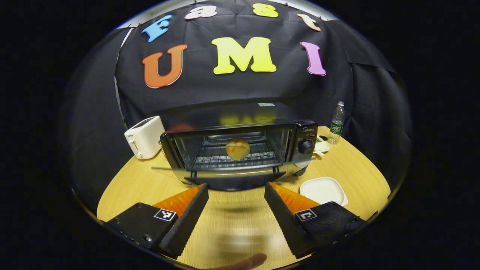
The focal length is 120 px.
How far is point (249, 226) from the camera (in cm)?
19.6
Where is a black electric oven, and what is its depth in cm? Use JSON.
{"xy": [305, 131], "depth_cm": 21.5}
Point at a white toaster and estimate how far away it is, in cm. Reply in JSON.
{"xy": [144, 137], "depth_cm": 38.9}
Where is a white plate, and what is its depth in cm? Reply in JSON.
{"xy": [323, 190], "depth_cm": 24.2}
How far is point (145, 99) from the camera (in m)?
0.540
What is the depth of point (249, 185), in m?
0.301
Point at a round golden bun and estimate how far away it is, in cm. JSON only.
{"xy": [237, 149], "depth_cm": 32.5}
